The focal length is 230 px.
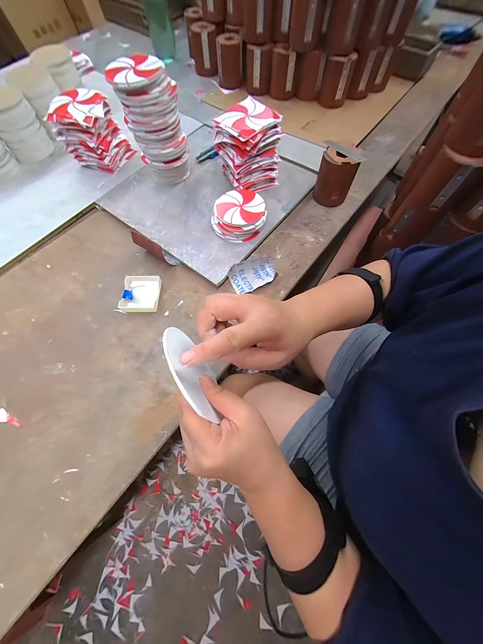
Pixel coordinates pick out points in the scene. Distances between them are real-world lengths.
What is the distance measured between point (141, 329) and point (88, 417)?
167mm

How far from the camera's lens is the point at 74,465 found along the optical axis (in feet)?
1.15

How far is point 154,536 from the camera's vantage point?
2.728 feet

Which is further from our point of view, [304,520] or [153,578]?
[153,578]

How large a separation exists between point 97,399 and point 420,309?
0.48m

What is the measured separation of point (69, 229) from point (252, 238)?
43.7 cm

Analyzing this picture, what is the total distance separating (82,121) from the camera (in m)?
0.49

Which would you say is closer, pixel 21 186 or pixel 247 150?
pixel 247 150

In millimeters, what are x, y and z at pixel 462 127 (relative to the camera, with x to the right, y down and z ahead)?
(370, -326, 384)

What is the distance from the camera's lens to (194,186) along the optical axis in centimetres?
57.1

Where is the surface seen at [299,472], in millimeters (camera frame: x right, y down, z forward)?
(72, 186, 284)

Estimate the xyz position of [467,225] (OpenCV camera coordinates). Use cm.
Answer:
(42.0, -18.0, 42.6)

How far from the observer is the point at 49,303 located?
462 mm

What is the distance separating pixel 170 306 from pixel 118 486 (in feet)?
0.99

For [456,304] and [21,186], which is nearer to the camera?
[456,304]

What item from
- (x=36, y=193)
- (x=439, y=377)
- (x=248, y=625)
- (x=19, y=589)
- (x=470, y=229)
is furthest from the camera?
(x=248, y=625)

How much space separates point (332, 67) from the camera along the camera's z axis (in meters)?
0.64

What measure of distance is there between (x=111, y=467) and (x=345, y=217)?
0.67 meters

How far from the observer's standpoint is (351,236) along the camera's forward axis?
2.689 feet

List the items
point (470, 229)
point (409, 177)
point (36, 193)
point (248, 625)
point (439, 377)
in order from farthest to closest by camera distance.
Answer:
point (248, 625)
point (36, 193)
point (409, 177)
point (470, 229)
point (439, 377)

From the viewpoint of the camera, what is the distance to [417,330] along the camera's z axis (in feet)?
0.77

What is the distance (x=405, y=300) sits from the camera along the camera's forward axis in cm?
26.3

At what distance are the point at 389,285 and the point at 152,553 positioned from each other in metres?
1.13
